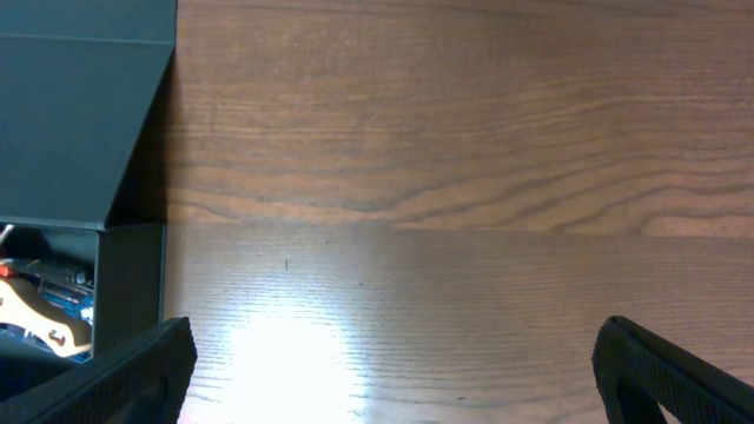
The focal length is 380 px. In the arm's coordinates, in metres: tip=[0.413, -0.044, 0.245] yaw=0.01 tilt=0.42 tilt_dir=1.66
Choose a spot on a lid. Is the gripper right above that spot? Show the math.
Lid: at (85, 47)
Spot straight below the gripper: (385, 246)
Gap right in the image ≈ -0.281 m
Gap up in the image ≈ 0.183 m
Image right, in the arm's axes = (cos(yaw), sin(yaw)) = (cos(0.01), sin(0.01)) = (1.000, 0.010)
Image up, in the arm's axes = (-sin(yaw), cos(yaw)) = (-0.010, 1.000)
Move = gap right × image right + gap up × image up = -0.281 × (1.000, 0.010) + 0.183 × (-0.010, 1.000) = (-0.283, 0.180) m
Goal = tip + move = (0.413, -0.044) + (-0.283, 0.180) = (0.130, 0.136) m
Distance to move = √((-0.283)² + 0.180²) = 0.335 m
Lined up (within 0.02 m)? 0.335 ≥ 0.02, so no
